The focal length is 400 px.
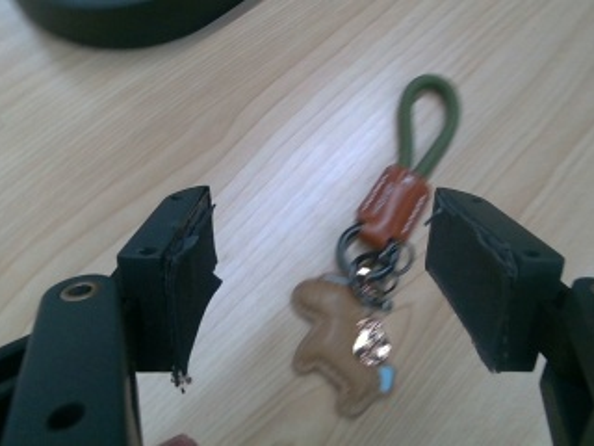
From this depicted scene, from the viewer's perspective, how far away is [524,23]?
238mm

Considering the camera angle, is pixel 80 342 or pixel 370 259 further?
pixel 370 259

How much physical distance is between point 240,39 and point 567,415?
0.227 m

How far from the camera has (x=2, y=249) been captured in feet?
0.608

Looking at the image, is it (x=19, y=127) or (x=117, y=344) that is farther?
(x=19, y=127)

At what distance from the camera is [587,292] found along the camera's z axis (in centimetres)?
7.2

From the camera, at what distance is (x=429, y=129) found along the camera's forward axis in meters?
0.212

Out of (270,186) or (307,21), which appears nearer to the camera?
(270,186)

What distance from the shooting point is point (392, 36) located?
0.763ft

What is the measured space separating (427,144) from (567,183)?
0.072 meters

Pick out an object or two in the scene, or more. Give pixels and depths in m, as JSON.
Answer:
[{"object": "keychain", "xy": [374, 279], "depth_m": 0.176}]

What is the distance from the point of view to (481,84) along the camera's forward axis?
0.222 m

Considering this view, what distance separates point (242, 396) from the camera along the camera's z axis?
0.166m

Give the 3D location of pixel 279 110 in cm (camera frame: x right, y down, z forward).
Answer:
(-0.9, -6.0, 21.4)

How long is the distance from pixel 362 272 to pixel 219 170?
3.40 inches

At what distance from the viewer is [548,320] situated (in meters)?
0.076

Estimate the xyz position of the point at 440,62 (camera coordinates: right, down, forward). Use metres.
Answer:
(0.081, -0.091, 0.227)
